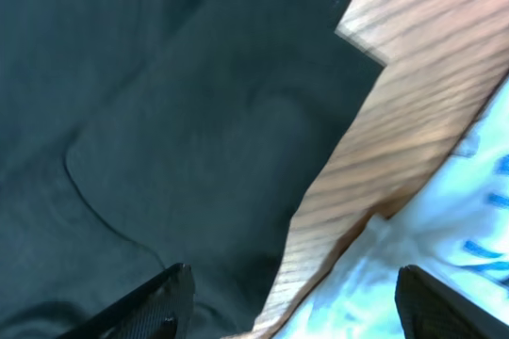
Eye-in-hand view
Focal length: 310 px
the garment seen at <495, 229> left/right from fingers ... 10.1 cm right
jaw tips to the garment seen at <495, 229> forward along the approach axis ... 5.5 cm
